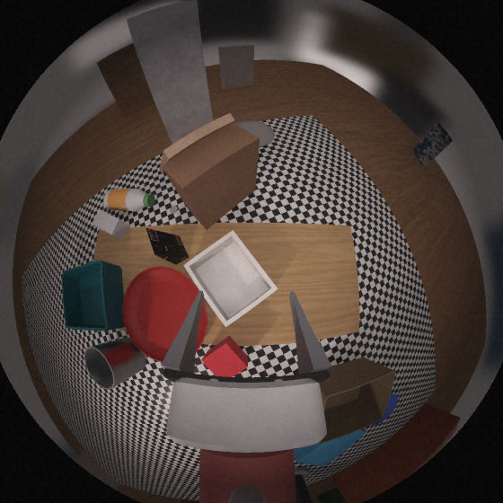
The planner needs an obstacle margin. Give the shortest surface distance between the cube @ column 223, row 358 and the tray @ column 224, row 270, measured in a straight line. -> about 24 mm
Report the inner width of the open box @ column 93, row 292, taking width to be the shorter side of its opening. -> about 129 mm
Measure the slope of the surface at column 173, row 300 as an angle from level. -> about 0°
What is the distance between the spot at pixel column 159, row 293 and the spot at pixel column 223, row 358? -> about 176 mm
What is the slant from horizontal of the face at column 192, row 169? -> about 0°
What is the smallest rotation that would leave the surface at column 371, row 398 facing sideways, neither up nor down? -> about 0°
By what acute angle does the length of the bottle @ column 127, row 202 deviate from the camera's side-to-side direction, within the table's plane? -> about 9°
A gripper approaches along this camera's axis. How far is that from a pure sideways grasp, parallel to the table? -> about 76°
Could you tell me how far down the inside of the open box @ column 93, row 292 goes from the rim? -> about 61 mm
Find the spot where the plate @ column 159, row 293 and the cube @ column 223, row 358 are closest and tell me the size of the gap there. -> about 15 mm
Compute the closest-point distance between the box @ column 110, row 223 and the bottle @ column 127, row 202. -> about 11 mm
